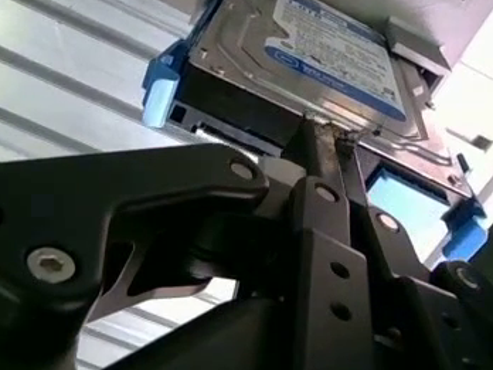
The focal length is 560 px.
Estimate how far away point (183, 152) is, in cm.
11.0
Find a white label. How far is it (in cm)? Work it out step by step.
Position in the image: (332, 48)
Endpoints: (275, 20), (395, 80)
Apparent span = √((395 − 275)² + (80 − 20)²) = 134 px
Physical span ≈ 5.7 cm
Distance from the camera = focal length × physical span / apparent span = 560 × 5.7 / 134 = 23.8 cm
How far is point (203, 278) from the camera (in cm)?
10.8
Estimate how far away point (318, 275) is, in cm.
8.9
